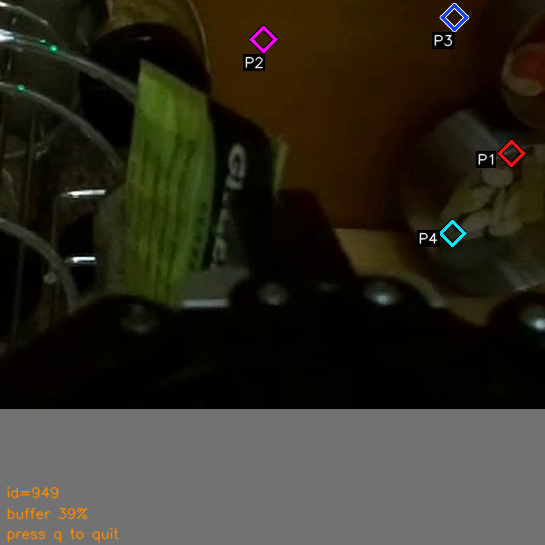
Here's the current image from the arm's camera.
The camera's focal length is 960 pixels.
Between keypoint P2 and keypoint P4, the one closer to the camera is keypoint P2.
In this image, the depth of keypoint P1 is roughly 0.474 meters.
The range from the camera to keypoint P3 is 0.454 meters.
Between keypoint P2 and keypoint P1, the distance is 0.128 meters.
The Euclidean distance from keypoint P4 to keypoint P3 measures 0.122 meters.
